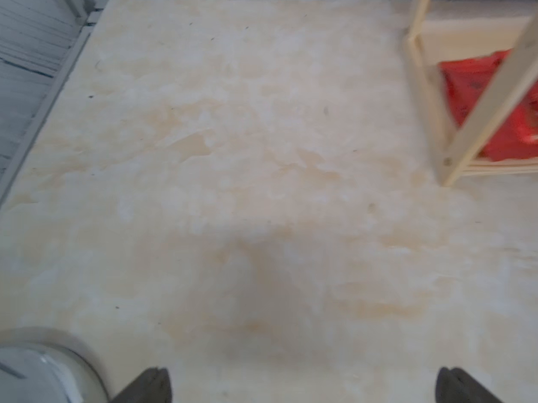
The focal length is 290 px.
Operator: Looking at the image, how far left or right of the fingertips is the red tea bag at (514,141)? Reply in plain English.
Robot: Maybe 17.0 centimeters right.
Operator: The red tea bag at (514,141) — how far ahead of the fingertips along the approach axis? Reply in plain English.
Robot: 16.0 centimeters.
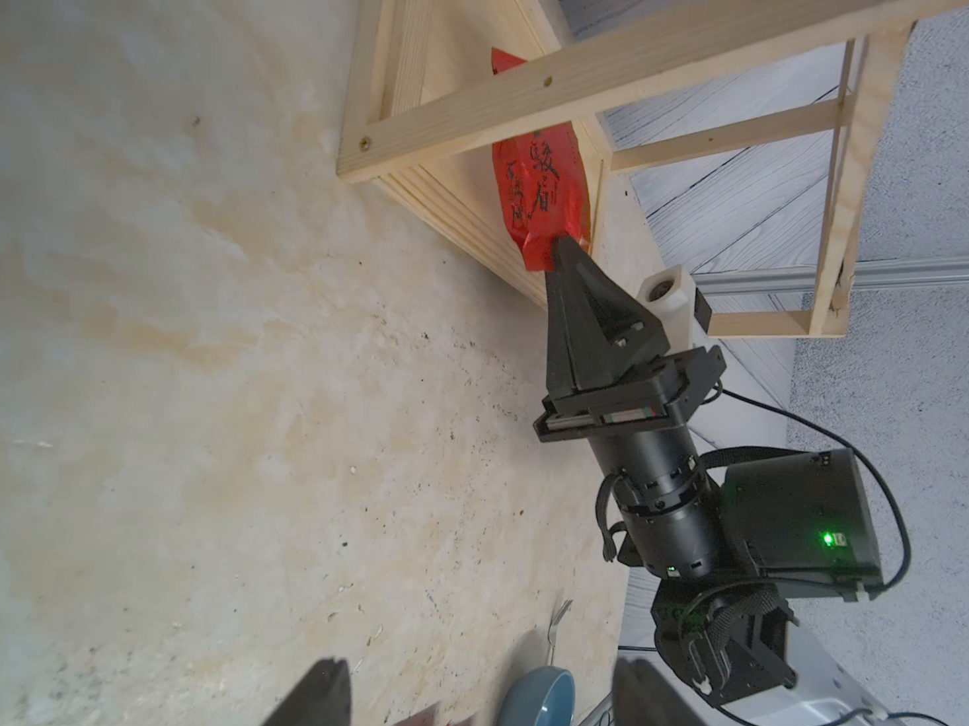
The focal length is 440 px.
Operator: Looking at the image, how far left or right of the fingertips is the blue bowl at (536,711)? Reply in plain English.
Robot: Maybe 6.1 centimeters right.
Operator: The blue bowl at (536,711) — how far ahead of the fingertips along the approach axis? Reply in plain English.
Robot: 19.0 centimeters.
